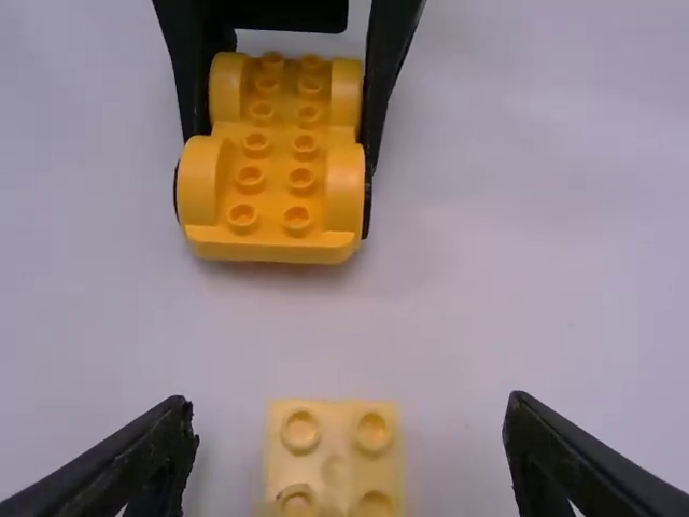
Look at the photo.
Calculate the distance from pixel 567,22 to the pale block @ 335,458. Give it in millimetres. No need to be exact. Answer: About 332 millimeters
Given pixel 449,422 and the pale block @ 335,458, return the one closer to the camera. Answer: The pale block @ 335,458
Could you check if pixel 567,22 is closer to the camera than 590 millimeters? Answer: Yes
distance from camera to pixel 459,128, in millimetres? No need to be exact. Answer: About 206 millimeters
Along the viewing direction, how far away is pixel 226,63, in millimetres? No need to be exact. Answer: About 152 millimeters
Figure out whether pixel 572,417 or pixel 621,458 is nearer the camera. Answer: Pixel 621,458
